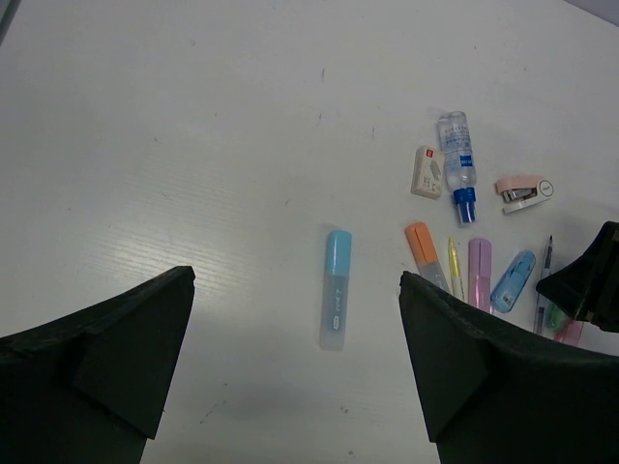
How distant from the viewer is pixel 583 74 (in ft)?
1.776

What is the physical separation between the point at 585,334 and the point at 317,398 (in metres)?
0.348

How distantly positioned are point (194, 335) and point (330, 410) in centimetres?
14.8

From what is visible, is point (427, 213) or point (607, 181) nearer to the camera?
point (427, 213)

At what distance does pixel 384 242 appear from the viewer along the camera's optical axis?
1.346 feet

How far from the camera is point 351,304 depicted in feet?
1.276

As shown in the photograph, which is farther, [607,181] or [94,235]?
[607,181]

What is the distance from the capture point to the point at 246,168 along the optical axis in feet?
1.258

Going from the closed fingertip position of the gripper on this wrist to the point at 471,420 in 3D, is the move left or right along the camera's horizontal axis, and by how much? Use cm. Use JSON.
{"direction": "right", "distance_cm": 4.1}

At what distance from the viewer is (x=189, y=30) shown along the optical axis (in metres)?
0.393

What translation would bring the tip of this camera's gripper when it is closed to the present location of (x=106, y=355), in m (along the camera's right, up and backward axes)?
(-0.041, -0.011, 0.061)

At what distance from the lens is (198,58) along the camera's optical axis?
390mm

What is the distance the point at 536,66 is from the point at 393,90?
9.23 inches

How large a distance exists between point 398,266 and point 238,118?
0.230 metres

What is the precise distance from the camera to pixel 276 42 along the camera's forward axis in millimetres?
417

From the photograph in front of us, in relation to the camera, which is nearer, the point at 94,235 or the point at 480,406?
the point at 480,406

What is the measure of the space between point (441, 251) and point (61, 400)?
0.407 m

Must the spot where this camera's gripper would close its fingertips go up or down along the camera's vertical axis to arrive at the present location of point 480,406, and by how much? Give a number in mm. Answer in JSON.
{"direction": "down", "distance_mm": 19}

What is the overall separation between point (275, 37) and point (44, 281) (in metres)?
0.335

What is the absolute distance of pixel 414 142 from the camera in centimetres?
44.3

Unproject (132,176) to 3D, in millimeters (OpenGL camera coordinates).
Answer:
(-166, 55, -352)

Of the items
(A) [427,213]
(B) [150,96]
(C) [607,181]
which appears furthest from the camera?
(C) [607,181]

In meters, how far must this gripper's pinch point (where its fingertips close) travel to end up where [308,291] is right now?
0.233

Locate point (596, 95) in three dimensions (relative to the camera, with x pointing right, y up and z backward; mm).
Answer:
(413, 202, -541)

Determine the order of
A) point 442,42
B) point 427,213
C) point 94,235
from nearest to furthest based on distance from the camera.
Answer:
point 94,235, point 427,213, point 442,42

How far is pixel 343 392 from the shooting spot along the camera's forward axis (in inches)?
14.63

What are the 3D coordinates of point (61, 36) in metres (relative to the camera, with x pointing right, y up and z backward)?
(-0.236, 0.190, -0.357)
